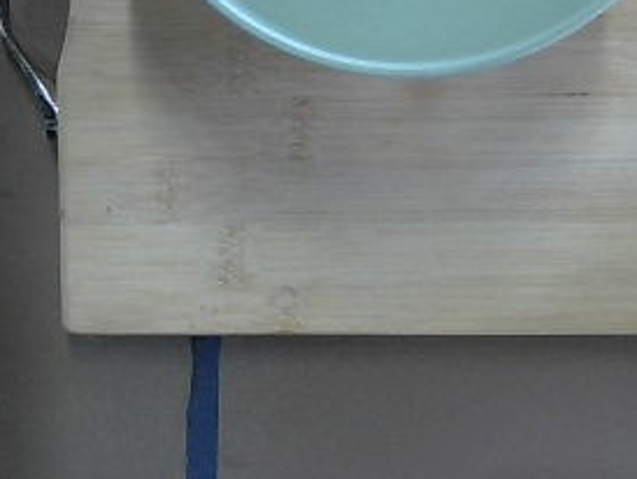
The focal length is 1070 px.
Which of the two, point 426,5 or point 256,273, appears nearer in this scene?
point 426,5

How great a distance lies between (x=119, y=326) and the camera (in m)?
0.327

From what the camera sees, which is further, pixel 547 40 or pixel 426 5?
pixel 426 5

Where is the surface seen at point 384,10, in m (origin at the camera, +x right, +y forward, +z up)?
(0.017, 0.274, 0.058)

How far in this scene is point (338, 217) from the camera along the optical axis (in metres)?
0.328

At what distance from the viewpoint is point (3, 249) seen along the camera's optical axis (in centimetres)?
32.9

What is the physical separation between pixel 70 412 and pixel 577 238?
0.167 m

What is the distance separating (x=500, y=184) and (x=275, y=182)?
0.068m

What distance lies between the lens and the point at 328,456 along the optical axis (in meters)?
0.353

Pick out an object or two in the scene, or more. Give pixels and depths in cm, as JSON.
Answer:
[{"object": "wooden board", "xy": [387, 226], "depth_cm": 33.0}]

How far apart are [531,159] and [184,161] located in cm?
10.4

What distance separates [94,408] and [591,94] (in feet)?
0.596

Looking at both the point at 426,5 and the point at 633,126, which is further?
the point at 633,126

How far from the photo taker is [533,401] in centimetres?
35.6

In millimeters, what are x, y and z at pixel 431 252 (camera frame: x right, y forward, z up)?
(34, 334, -4)

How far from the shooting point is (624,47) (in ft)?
1.078

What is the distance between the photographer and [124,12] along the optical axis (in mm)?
308

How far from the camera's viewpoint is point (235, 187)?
32.2 centimetres
